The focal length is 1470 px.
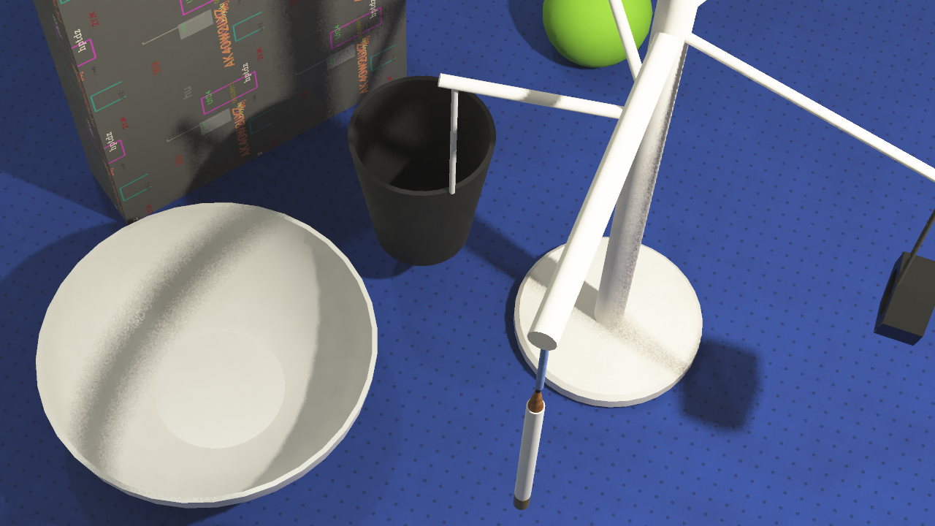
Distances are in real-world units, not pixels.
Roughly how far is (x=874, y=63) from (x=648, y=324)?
0.287m

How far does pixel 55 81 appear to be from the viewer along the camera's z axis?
1028mm

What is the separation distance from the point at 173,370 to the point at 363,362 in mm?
125

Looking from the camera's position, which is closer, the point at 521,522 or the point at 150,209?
the point at 521,522

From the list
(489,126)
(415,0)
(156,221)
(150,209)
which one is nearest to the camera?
(489,126)

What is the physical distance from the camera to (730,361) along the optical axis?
927 millimetres

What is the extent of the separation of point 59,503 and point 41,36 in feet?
1.181

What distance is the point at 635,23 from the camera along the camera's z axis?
3.281 feet

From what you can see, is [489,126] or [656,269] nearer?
[489,126]

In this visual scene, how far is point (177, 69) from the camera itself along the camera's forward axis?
0.879m

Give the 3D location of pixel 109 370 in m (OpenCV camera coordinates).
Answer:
(-0.218, 0.066, 0.897)

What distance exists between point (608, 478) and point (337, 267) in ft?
0.683

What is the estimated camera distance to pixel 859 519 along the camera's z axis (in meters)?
0.874

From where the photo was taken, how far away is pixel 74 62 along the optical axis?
0.828m

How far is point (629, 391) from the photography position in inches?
35.38

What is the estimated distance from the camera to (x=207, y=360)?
913 mm

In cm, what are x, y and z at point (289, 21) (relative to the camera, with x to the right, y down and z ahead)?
(-11.0, -15.0, 91.0)
